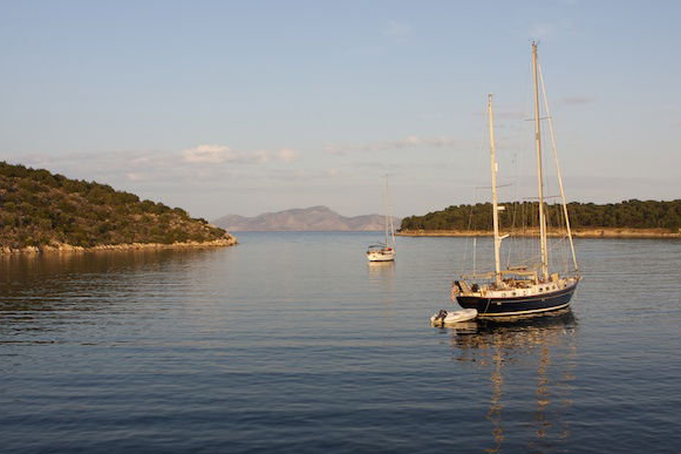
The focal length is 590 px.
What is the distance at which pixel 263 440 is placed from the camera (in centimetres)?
1928

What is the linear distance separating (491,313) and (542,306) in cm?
468

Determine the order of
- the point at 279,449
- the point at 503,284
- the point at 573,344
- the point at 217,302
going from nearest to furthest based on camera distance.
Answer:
1. the point at 279,449
2. the point at 573,344
3. the point at 503,284
4. the point at 217,302

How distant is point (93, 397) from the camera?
24323 millimetres

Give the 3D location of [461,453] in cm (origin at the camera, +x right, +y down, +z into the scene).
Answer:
(373, 699, 1833)

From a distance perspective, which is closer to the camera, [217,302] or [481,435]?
[481,435]

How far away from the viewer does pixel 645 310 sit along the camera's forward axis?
1925 inches

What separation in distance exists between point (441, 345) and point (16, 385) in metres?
22.3

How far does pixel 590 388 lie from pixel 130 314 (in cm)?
3486

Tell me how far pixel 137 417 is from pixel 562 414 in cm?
1574

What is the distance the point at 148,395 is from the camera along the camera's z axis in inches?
963

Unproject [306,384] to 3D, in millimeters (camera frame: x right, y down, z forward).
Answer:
(-1495, 6913, 26024)

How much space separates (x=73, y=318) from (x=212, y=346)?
16.3 metres

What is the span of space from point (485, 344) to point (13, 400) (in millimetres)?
25446

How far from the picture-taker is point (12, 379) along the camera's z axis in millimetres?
27086

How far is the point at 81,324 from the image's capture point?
42.4 metres

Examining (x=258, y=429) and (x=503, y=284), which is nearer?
(x=258, y=429)

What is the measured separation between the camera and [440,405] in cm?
2319

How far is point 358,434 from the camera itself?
19.8 m

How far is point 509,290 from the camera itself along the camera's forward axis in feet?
144

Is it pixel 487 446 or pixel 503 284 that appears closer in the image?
pixel 487 446

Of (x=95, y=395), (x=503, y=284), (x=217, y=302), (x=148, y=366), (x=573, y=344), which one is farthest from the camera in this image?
(x=217, y=302)

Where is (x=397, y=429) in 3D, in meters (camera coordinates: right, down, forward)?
(1.96, 6.92, 20.22)
